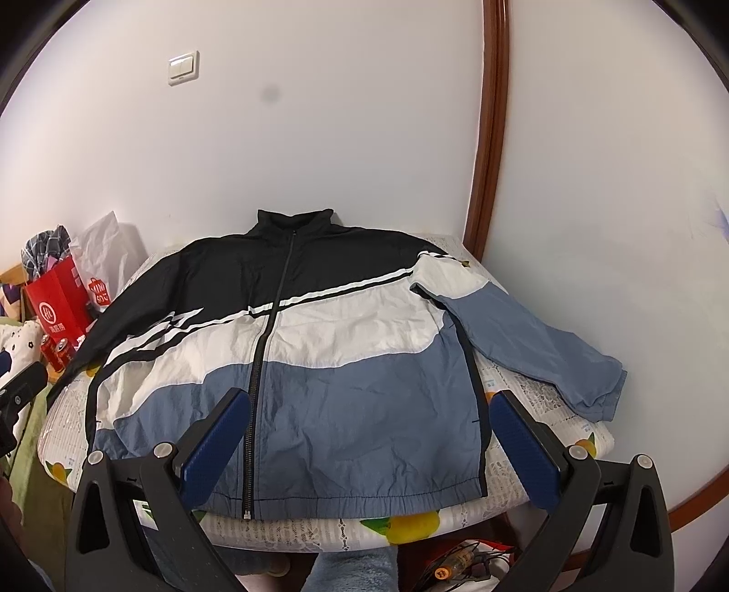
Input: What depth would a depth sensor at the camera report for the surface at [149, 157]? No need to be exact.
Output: Close to 53 centimeters.
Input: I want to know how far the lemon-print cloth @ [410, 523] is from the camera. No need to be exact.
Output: I'd estimate 20 centimeters.
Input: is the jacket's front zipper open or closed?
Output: The jacket's front zipper is closed.
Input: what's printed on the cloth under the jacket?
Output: Lemons and newspaper-style text
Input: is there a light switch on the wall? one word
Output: Yes
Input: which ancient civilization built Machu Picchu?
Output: The Inca
